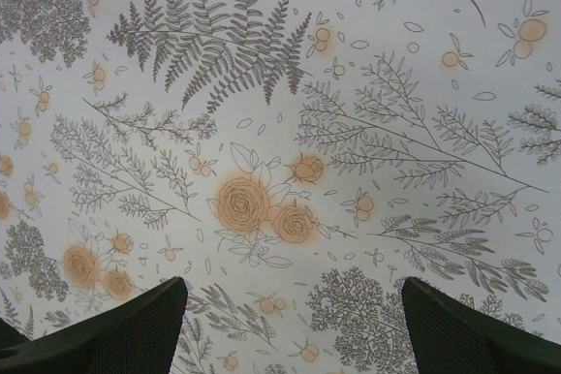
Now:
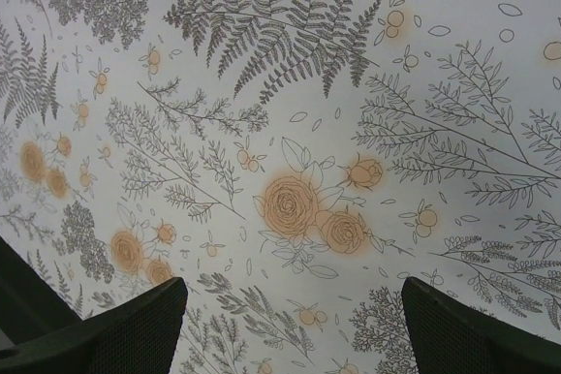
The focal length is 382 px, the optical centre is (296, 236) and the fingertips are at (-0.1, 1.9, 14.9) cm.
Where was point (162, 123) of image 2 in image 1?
[111, 137]
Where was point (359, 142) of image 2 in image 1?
[301, 142]
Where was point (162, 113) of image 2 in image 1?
[111, 127]
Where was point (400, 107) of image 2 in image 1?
[333, 109]
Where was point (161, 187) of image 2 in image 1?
[114, 198]
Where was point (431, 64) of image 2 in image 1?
[356, 72]
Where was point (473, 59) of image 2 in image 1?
[389, 67]
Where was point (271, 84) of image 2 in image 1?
[217, 95]
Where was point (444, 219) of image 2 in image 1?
[379, 203]
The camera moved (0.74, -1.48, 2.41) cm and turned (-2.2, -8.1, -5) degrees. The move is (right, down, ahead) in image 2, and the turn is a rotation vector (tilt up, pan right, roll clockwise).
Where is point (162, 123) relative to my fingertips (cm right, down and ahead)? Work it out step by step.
Same point in image 1: (111, 137)
Lens distortion: small
With the camera's turn undone = (111, 137) rotated by (2.2, 8.1, 5) degrees = (181, 114)
Shift in x = 181 - 162 = 19 px
Pixels from centre = 181 - 296 = -115 px
Depth = (focal length * move right - pixels from centre * move ahead) / shift = (382 * 0.74 - (-115) * 2.41) / 19 = (282.68 - (-277.15)) / 19 = 559.83 / 19 = 29.5 cm
Right of the camera ≈ -10.5 cm
Down from the camera ≈ -8.8 cm
Offset = (right, down, depth) - fingertips = (-10.5, -8.8, 29.5) - (-0.1, 1.9, 14.9) = (-10.4, -10.7, 14.6) cm
Between the fingers? no
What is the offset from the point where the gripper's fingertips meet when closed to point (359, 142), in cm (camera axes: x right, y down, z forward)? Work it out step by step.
Same point in image 1: (301, 142)
Lens distortion: small
With the camera's turn undone = (301, 142) rotated by (2.2, 8.1, 5) degrees = (365, 128)
Shift in y = 128 - 142 = -14 px
Pixels from centre = 128 - 236 = -108 px
Depth = (focal length * move down - pixels from centre * move ahead) / shift = (382 * (-1.48) - (-108) * 2.41) / (-14) = (-565.36 - (-260.28)) / (-14) = -305.08 / (-14) = 21.8 cm
Right of the camera = (x - centre x) * depth / focal length = (359 - 296) * 21.8 / 382 = 3.6 cm
Down from the camera = (y - centre y) * depth / focal length = (142 - 236) * 21.8 / 382 = -5.4 cm
Offset = (right, down, depth) - fingertips = (3.6, -5.4, 21.8) - (-0.1, 1.9, 14.9) = (3.7, -7.3, 6.9) cm
Between the fingers? no
